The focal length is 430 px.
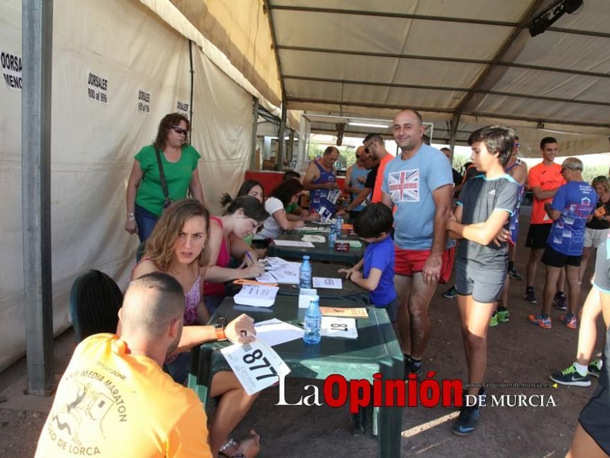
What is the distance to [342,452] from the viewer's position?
85.5 inches

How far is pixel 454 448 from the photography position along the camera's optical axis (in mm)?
2252

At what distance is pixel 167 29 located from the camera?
430 centimetres

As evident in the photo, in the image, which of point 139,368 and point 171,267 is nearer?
point 139,368

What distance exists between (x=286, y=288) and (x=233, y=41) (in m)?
4.54

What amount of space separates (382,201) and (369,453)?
5.59 feet

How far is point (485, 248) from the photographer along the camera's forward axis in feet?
7.62

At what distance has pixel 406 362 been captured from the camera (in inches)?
118

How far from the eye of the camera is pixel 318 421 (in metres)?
2.44

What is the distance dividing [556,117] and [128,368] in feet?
34.5

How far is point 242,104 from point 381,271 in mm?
5566

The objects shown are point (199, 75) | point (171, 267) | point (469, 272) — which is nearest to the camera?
point (171, 267)

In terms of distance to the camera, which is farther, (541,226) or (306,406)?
(541,226)

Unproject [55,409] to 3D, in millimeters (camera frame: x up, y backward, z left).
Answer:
(-438, -1062, 606)

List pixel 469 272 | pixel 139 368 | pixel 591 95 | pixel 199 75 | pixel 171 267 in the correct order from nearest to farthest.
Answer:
pixel 139 368
pixel 171 267
pixel 469 272
pixel 199 75
pixel 591 95

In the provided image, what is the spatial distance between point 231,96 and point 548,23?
475 centimetres

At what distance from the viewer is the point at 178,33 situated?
14.9ft

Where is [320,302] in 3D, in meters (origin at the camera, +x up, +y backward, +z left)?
(-0.37, -2.14, -0.08)

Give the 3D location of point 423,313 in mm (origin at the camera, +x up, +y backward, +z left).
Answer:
(-557, -2818, -778)

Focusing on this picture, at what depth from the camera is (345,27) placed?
729 cm

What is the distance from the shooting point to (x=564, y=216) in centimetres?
397

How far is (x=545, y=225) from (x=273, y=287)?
12.1ft

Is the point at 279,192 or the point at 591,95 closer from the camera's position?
the point at 279,192
